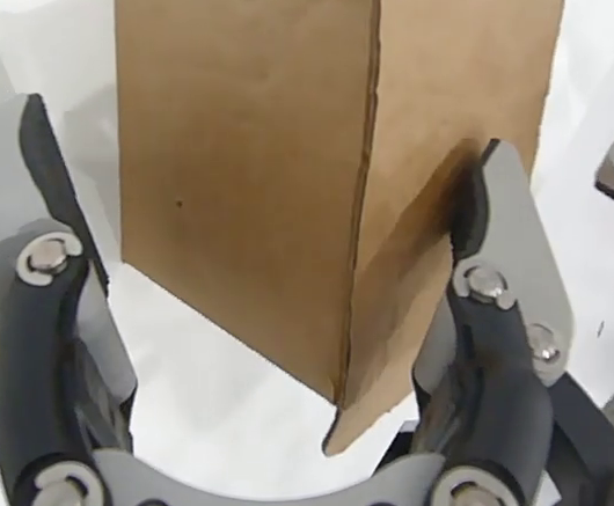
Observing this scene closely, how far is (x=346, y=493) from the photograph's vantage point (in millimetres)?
68

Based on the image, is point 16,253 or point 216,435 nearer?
point 16,253

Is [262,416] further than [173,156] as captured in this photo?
Yes

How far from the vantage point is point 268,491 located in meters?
0.270

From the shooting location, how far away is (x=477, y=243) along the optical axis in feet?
0.327

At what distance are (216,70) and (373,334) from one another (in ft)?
0.201

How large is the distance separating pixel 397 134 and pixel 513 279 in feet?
0.098

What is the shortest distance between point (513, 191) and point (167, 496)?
8.2 cm

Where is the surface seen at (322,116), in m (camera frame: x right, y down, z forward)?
(0.003, -0.023, 0.093)

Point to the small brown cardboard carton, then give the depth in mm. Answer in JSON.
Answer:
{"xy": [235, 123], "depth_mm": 107}

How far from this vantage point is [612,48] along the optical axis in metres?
0.442

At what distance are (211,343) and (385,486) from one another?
142 mm

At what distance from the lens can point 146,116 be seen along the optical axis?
0.130 m

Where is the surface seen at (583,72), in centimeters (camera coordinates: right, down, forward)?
(20.6, -13.2, 40.5)

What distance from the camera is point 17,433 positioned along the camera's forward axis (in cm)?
6.8

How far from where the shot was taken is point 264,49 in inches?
3.79

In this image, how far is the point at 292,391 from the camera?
256 millimetres

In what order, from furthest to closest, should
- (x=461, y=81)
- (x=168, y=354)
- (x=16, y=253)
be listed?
(x=168, y=354)
(x=461, y=81)
(x=16, y=253)
